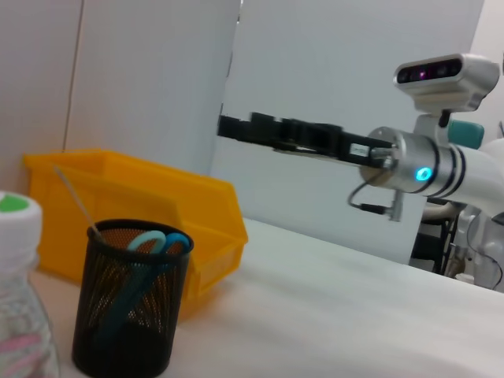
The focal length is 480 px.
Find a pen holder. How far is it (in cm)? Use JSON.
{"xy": [130, 298], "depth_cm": 35.3}
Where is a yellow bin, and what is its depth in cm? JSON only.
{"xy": [118, 185], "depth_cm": 46.3}
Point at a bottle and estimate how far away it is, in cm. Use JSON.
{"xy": [28, 356], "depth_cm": 15.7}
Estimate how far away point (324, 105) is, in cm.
84.6
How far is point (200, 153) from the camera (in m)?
0.89
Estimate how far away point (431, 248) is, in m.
2.32
